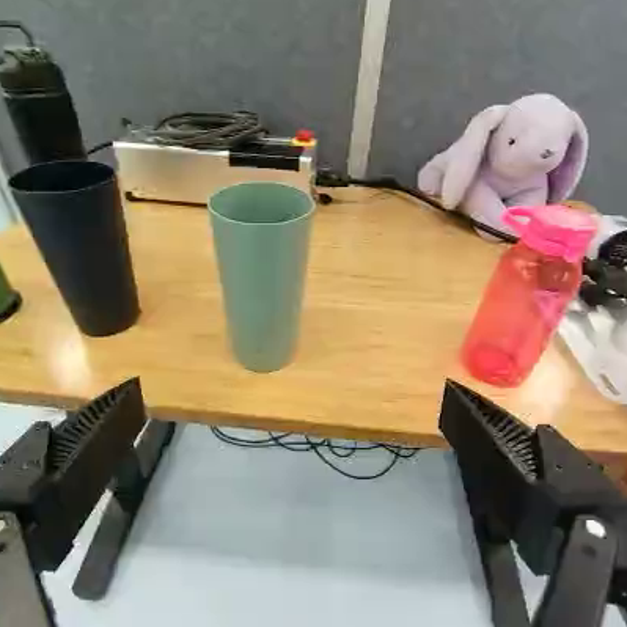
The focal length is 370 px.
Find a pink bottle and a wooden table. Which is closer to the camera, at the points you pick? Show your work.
Pink bottle: at (525, 308), depth ≈ 31.9 cm
Wooden table: at (382, 318), depth ≈ 44.9 cm
Compare the depths: 31.9 < 44.9
Closer to the camera: pink bottle
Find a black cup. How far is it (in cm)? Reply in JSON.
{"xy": [79, 250], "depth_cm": 34.0}
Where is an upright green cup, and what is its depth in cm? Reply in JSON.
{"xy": [261, 278], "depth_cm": 30.2}
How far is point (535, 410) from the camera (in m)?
0.347
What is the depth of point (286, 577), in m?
0.793
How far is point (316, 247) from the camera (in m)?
0.579
